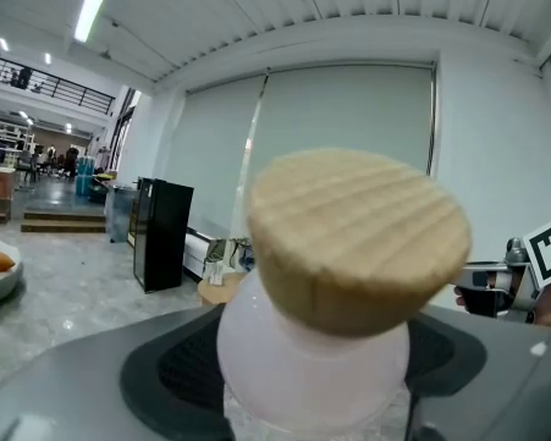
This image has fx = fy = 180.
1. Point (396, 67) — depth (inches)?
Maybe 43.5 in.
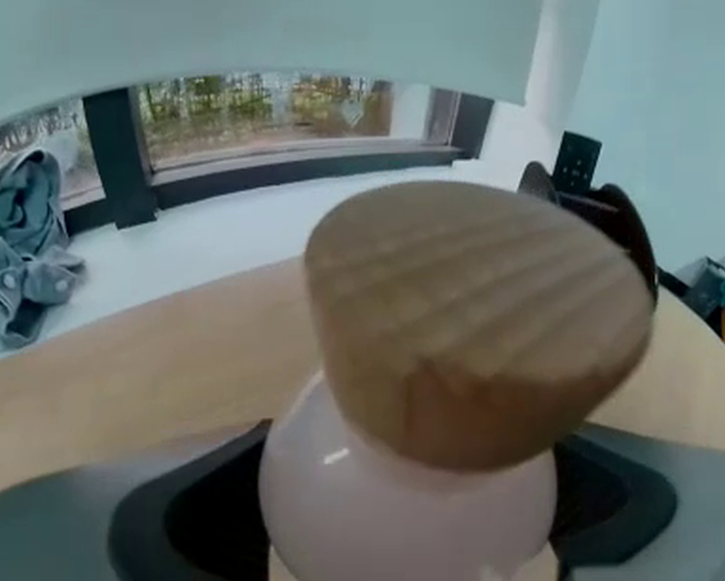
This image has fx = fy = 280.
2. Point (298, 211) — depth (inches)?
Maybe 21.0 in.
